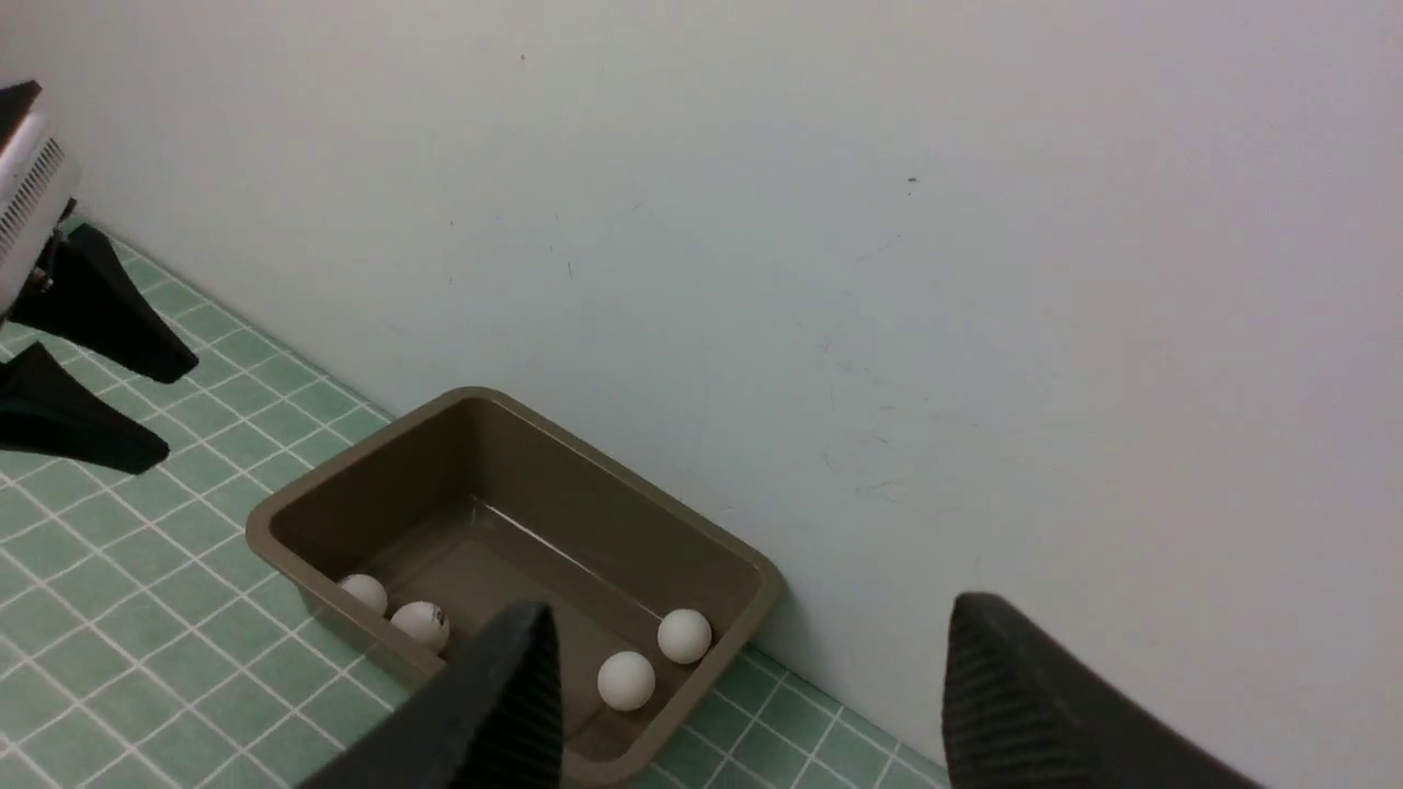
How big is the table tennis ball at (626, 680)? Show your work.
True span ≈ 3.9 cm
Endpoints: (599, 694), (651, 668)
Span in pixels = √((651 - 599)² + (694 - 668)²) = 58 px
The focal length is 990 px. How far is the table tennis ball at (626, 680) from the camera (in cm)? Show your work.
Depth = focal length · true span / span in pixels = 990 · 3.9 / 58 = 66.6 cm
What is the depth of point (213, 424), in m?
0.81
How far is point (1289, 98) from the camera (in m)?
0.43
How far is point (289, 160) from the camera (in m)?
0.79
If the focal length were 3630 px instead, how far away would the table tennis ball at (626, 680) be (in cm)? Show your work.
Depth = focal length · true span / span in pixels = 3630 · 3.9 / 58 = 244.1 cm
